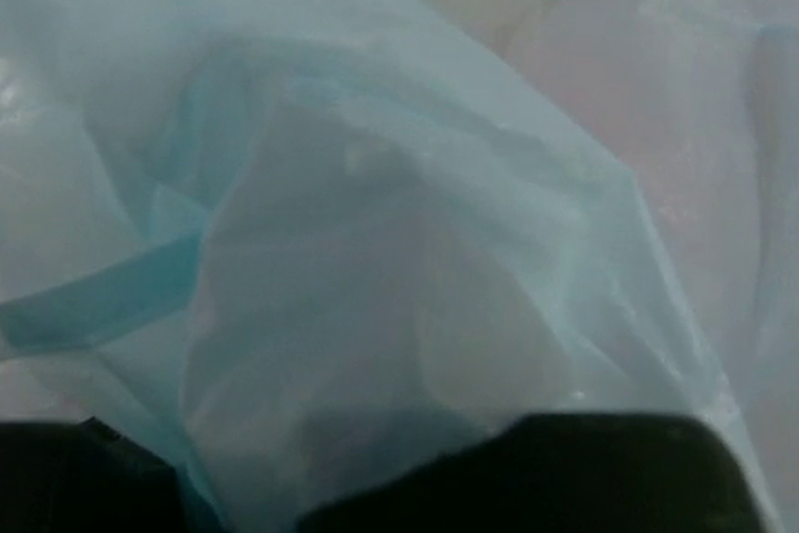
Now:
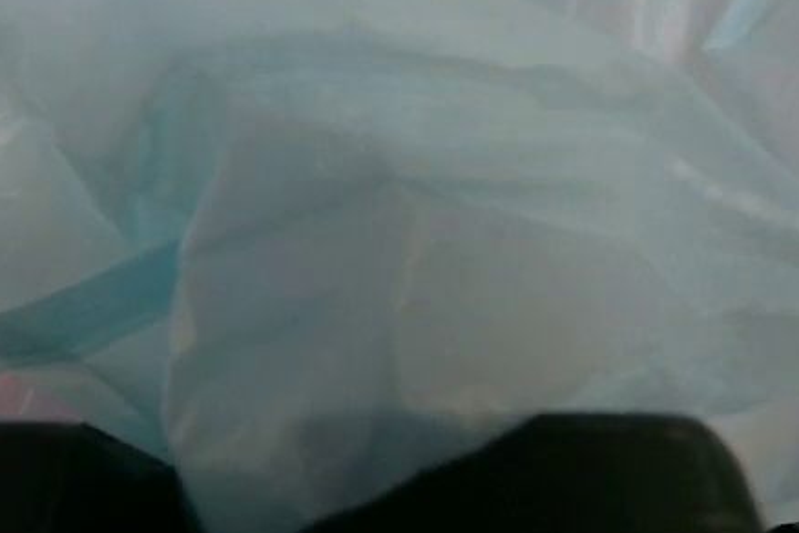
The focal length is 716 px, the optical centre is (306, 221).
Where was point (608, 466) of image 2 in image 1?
on the gripper
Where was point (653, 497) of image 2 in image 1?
on the gripper
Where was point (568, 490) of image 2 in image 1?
on the gripper
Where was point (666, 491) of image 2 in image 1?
on the gripper
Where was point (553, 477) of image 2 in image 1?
on the gripper
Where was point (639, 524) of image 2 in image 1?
on the gripper
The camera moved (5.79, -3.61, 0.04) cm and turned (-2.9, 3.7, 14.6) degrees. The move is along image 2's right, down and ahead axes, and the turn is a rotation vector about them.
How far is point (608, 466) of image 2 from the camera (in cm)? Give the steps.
In image 1: it moves with the camera, so can't triangulate
Depth ≈ 4.0 cm
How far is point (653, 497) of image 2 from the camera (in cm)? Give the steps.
In image 1: it moves with the camera, so can't triangulate
Depth ≈ 3.8 cm
